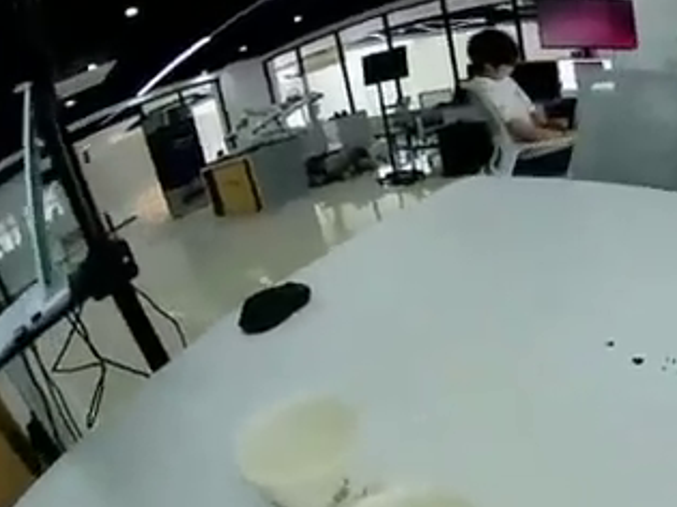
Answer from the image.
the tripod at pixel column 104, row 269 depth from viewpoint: 59.5 cm
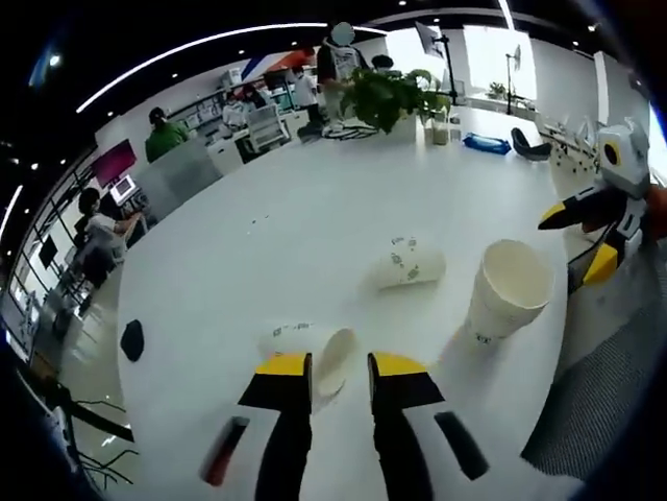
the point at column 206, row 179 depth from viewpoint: 101.6 cm
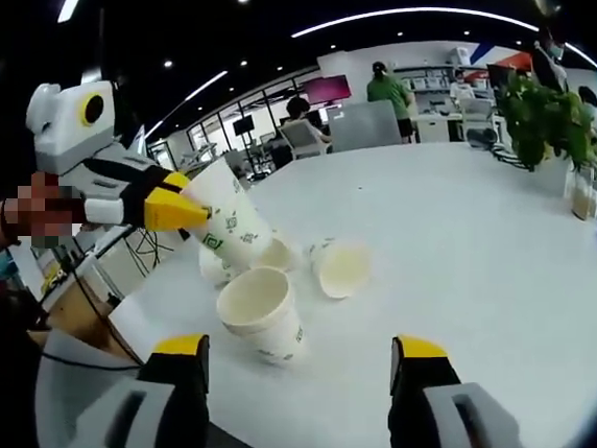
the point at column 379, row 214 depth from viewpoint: 43.6 cm
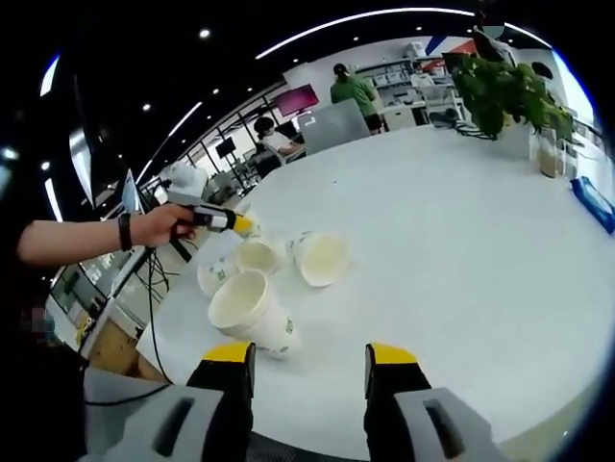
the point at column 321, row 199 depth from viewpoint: 51.7 cm
